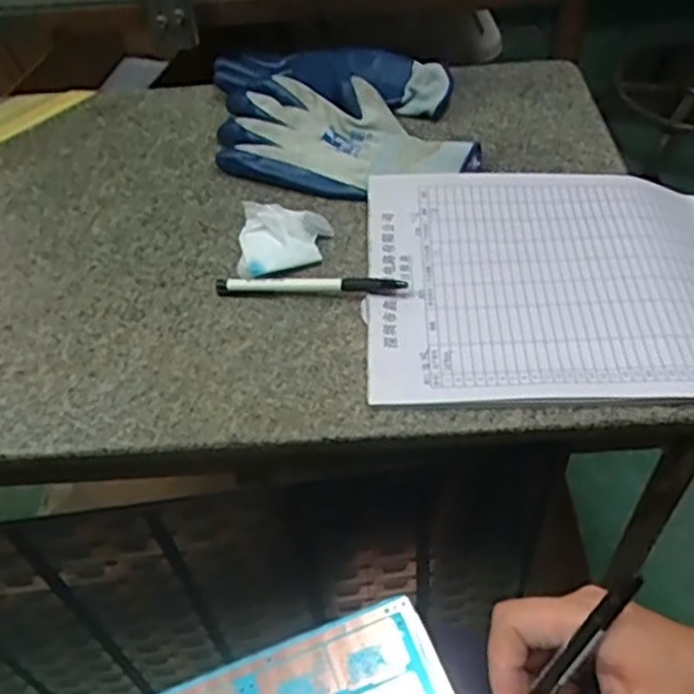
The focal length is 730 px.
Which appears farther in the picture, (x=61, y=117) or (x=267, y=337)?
(x=61, y=117)

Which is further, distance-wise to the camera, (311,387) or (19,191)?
(19,191)

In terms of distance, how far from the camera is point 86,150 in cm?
64.2

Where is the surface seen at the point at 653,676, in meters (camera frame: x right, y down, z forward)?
(0.127, 0.137, 0.303)

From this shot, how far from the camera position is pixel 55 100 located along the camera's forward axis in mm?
699

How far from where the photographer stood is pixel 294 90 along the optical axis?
621 millimetres

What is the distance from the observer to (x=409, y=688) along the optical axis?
36.0 cm

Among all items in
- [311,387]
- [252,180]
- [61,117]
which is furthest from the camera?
[61,117]

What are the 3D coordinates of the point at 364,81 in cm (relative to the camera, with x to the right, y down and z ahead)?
(1.5, -22.6, 62.2)

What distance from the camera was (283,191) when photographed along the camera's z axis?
1.929 feet

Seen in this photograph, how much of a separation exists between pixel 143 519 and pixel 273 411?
110mm

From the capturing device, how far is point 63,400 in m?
0.46

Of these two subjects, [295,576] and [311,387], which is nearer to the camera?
[311,387]

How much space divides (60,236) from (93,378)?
6.10 inches

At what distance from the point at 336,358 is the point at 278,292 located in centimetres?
7.1

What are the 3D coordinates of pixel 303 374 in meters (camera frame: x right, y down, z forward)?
(-0.027, 0.018, 0.464)

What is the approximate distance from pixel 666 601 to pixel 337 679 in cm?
65.6

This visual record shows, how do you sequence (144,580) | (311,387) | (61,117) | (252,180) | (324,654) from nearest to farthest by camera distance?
(324,654) < (311,387) < (144,580) < (252,180) < (61,117)

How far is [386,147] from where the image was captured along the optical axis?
0.59 m

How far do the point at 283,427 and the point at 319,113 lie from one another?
0.30 m

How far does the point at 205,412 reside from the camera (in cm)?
45.1

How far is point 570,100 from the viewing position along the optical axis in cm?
65.2

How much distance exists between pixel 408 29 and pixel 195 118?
0.715 feet
